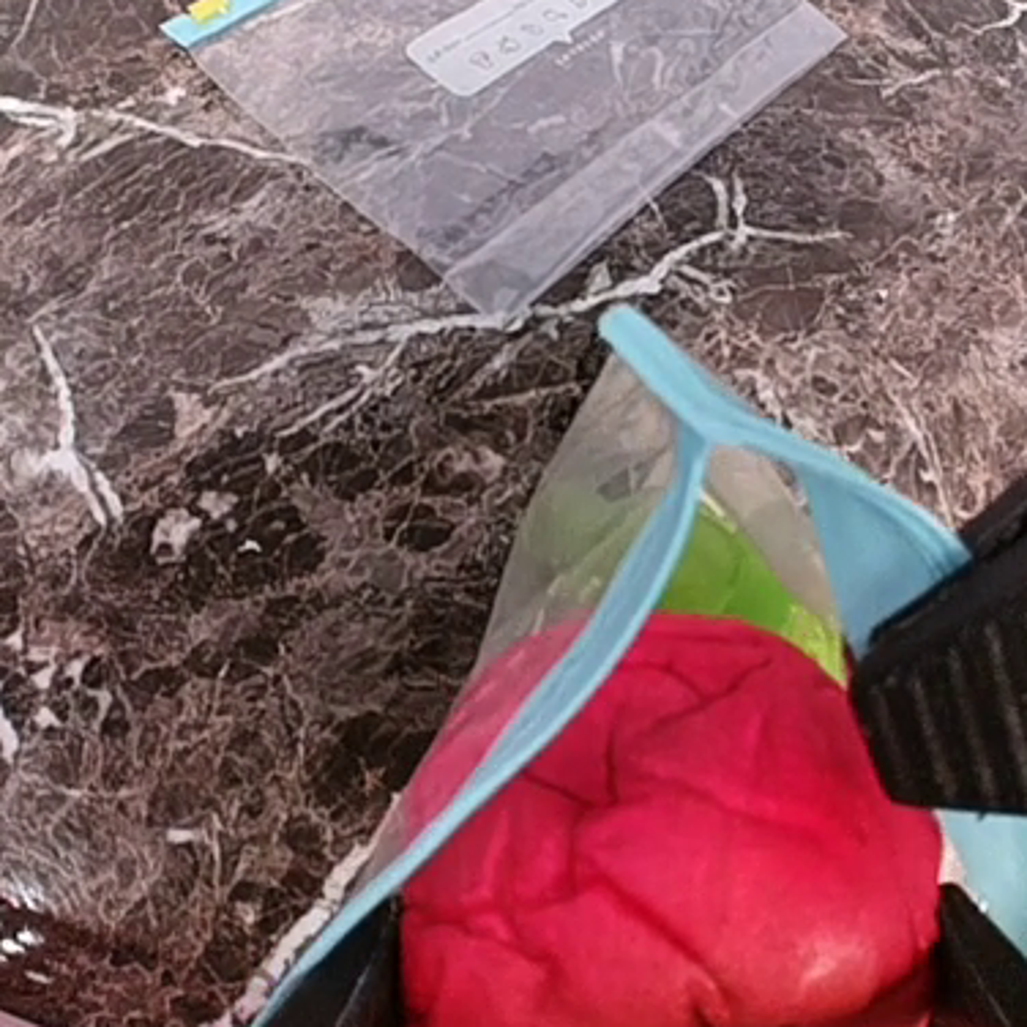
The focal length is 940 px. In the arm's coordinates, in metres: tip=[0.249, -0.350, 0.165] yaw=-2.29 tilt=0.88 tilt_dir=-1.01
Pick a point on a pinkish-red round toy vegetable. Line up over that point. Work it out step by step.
Pinkish-red round toy vegetable: at (692, 902)
Where the gripper would land: (670, 940)
Offset right in the image ~ -0.007 m (measured in the arm's xy plane; from this camera angle, the point appears right of the landing spot)
Offset up in the image ~ 0.006 m
Image right, in the arm's axes = (cos(yaw), sin(yaw)) = (cos(-2.29), sin(-2.29)) = (-0.659, -0.752)
Image up, in the arm's axes = (-sin(yaw), cos(yaw)) = (0.752, -0.659)
Move = offset right * image right + offset up * image up = -0.007 * (-0.659, -0.752) + 0.006 * (0.752, -0.659) = (0.009, 0.001) m
Target = tip + move = (0.249, -0.350) + (0.009, 0.001) = (0.258, -0.349) m
Distance to move = sqrt(0.009**2 + 0.001**2) = 0.009 m
Lined up already (within 0.02 m)? 0.009 < 0.02, so yes
